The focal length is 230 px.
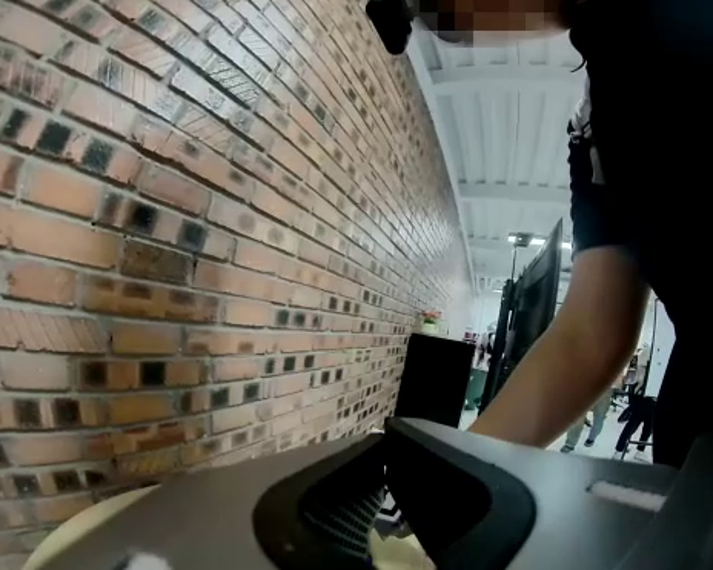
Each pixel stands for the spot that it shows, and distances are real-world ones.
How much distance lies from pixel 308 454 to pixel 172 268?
16.01 inches

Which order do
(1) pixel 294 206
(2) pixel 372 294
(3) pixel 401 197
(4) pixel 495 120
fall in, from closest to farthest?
(1) pixel 294 206 → (2) pixel 372 294 → (3) pixel 401 197 → (4) pixel 495 120

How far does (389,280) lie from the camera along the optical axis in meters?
1.13

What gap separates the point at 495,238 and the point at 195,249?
434.8 cm

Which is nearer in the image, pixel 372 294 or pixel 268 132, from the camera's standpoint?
pixel 268 132

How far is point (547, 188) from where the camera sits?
2.19 metres

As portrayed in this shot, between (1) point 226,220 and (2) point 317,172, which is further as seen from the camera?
(2) point 317,172

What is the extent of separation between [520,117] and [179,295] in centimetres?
252.7

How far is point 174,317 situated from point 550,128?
107.25 inches

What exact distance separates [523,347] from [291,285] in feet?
3.85

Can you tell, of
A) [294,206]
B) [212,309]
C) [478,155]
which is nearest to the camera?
[212,309]

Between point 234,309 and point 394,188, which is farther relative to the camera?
point 394,188

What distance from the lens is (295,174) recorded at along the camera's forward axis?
21.70 inches

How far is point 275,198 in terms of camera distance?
1.689ft

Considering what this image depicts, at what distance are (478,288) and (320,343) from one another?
14.970 feet

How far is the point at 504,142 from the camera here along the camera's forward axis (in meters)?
1.84

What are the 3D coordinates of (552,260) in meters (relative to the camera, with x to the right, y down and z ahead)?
(0.874, -0.131, 0.837)

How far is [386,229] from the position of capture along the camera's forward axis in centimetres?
103.1

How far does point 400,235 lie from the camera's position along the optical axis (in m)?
1.18

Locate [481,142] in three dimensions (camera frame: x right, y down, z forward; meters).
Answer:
(1.197, -1.459, 1.943)

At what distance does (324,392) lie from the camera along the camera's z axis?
752 mm

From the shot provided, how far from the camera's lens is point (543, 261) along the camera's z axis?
0.97m

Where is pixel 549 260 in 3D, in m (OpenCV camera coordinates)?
(0.890, -0.135, 0.873)
